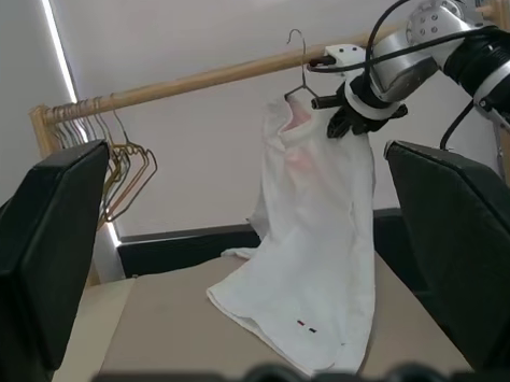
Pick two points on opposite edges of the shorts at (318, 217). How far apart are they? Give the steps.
Actual size ≈ 28.4 cm
Edge pixels: (277, 349), (344, 137)
Size in the image = sqrt((344 - 277)^2 + (349 - 137)^2) = 222 px
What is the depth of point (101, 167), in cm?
10.0
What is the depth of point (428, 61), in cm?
42.1
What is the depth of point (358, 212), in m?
0.570
